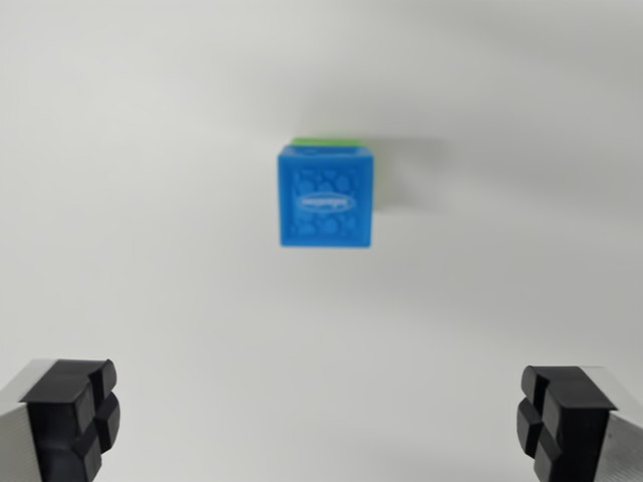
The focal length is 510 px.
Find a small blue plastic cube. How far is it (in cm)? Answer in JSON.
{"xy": [325, 180], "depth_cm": 28.5}
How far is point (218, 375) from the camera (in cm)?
43.8
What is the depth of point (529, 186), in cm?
39.0
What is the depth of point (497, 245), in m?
0.40
